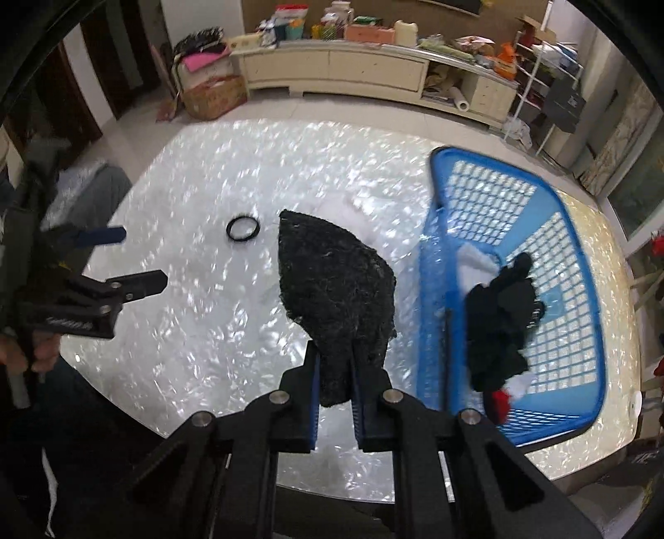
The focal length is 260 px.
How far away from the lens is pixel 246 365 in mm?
241

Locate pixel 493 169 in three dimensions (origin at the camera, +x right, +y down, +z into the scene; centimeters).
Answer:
(16.8, -11.9, 21.1)

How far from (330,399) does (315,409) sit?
0.03m

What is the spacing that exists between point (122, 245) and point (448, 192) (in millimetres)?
480

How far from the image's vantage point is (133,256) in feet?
0.98

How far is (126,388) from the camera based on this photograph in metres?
0.22

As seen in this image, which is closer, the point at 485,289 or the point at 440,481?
the point at 440,481

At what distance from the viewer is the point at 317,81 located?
3.988 ft

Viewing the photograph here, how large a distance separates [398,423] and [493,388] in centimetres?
14.9

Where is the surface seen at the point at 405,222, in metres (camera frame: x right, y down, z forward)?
(0.095, -0.078, 0.320)

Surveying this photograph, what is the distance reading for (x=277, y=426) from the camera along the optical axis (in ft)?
0.22

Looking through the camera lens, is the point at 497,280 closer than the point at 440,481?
No

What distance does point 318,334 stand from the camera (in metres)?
0.10

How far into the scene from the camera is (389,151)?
38.9cm

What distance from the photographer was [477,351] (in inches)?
6.82

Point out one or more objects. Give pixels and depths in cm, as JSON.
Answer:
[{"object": "dark fuzzy cloth", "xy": [336, 286], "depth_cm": 10.4}]

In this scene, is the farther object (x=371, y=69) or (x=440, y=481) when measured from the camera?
(x=371, y=69)

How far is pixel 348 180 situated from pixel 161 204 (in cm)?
31.2
